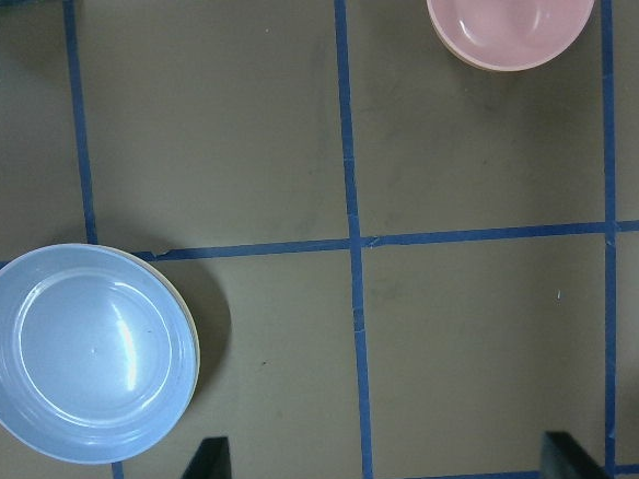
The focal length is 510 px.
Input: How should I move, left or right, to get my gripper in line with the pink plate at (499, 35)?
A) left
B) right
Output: B)
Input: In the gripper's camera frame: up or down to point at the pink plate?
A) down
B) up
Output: B)
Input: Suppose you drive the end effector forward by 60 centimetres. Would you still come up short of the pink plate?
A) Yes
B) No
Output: B)
